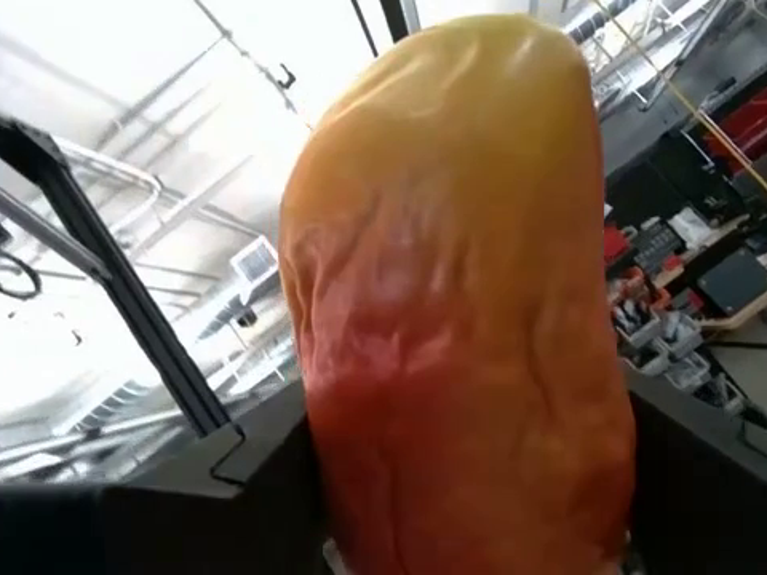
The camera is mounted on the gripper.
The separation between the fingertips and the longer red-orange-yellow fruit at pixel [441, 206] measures 5.1 cm.
